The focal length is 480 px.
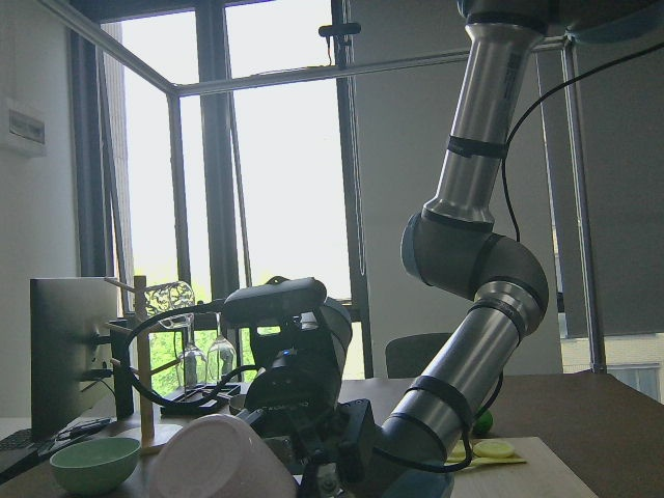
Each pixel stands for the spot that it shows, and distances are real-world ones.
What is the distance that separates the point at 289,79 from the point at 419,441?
120.6 cm

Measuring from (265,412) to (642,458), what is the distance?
2.246ft

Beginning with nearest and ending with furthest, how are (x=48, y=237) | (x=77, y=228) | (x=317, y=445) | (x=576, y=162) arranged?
(x=317, y=445) < (x=576, y=162) < (x=48, y=237) < (x=77, y=228)

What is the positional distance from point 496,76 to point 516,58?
3.1 cm

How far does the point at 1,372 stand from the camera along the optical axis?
231.7 centimetres

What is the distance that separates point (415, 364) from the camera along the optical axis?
1.918m

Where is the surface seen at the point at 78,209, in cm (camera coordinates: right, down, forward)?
(-157.1, -26.4, 298.2)

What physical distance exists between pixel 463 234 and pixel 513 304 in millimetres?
115

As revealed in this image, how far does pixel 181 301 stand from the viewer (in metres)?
0.979

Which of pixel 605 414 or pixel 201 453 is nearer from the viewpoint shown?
pixel 201 453

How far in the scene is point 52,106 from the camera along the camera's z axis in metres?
2.760

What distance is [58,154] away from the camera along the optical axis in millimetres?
2817

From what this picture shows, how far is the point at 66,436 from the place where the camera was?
1125mm

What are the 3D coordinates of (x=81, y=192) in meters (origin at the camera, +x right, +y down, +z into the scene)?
(-1.547, -0.366, 2.972)

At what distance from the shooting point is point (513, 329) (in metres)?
0.550

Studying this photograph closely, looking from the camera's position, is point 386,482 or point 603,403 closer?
point 386,482

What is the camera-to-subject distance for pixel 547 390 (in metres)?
1.165

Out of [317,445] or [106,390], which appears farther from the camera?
[106,390]

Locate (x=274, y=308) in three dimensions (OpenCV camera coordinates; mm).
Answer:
(-48, 47, 400)

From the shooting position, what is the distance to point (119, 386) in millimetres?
1190

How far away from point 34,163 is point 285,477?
9.476 feet

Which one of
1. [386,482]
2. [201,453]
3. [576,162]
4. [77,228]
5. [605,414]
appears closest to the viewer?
[201,453]

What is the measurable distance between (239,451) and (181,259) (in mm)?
1346
